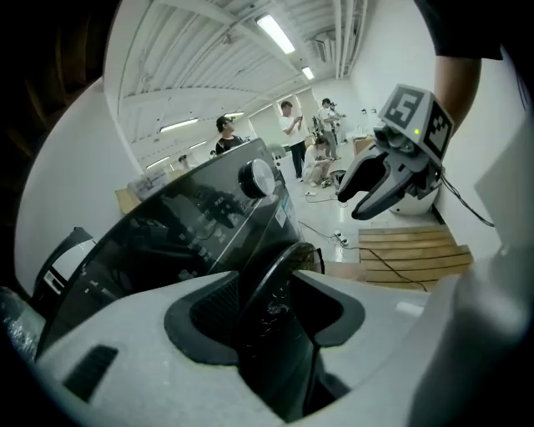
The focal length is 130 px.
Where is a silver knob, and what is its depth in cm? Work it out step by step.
Pixel: (257, 178)
Edge pixels: (249, 162), (262, 197)
Size in the image = √((262 − 249)² + (197 − 162)²) = 37 px
Physical size ≈ 5.8 cm
Distance = focal length × physical size / size in the image = 130 × 5.8 / 37 = 20.4 cm
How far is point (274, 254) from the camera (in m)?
0.225
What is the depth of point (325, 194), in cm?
193.6
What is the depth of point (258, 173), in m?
0.190
